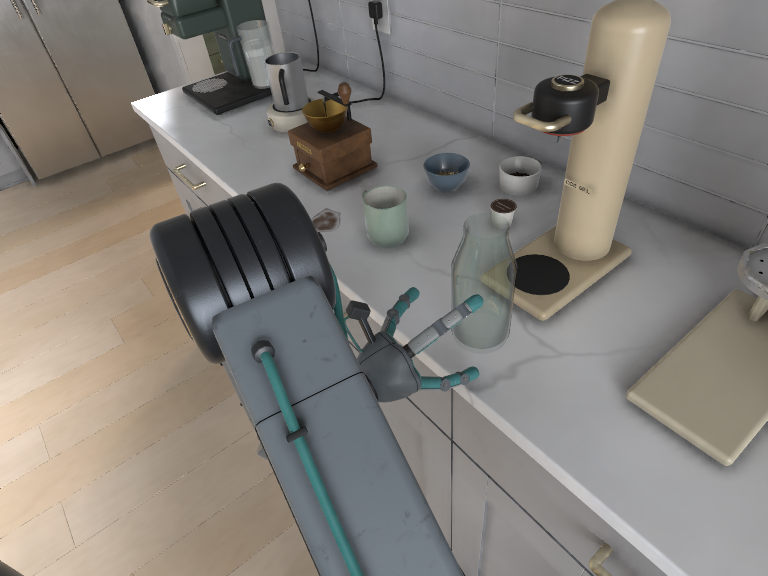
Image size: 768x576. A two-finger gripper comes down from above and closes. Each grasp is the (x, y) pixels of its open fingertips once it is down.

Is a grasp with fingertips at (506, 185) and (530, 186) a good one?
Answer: No

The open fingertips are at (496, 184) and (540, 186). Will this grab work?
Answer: Yes

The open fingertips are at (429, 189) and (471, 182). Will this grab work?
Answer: Yes

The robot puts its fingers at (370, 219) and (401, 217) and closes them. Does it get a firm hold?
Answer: No

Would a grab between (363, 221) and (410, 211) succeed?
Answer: Yes

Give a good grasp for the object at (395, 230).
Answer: [[363, 221], [410, 215]]

